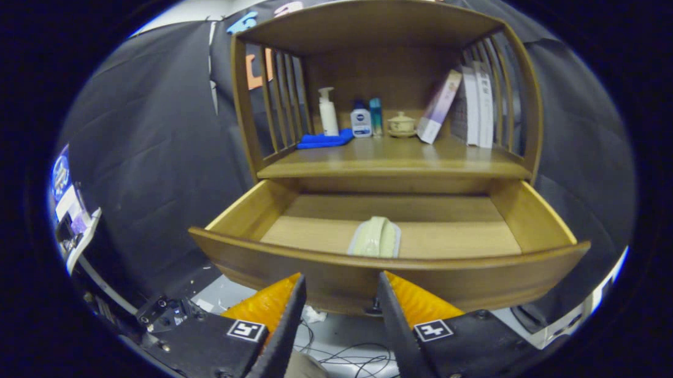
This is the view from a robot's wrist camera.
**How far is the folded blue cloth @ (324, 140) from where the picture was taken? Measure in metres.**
0.528 m.

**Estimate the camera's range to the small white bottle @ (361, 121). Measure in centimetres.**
57.4 cm.

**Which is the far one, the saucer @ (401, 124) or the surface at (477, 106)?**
The saucer @ (401, 124).

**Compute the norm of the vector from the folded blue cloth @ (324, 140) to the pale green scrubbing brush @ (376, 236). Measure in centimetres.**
34.8 cm.

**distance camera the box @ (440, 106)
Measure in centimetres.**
38.4 cm.

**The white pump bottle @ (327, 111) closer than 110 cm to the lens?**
Yes.

